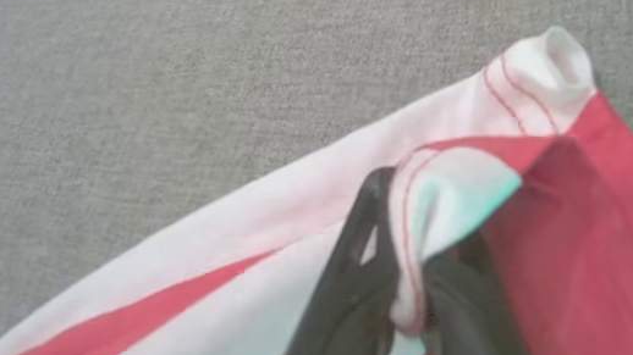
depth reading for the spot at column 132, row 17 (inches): 7.8
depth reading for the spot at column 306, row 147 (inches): 5.4
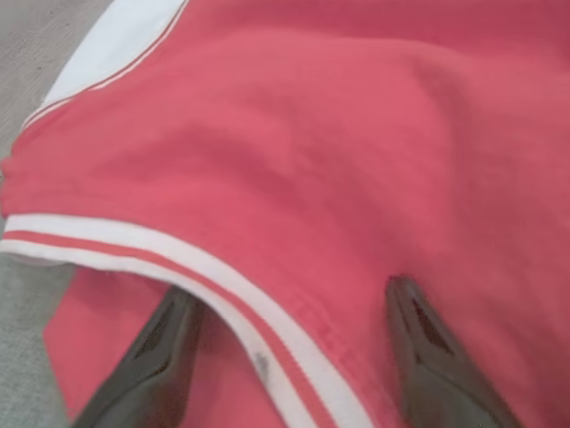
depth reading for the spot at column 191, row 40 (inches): 6.4
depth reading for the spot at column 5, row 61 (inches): 29.3
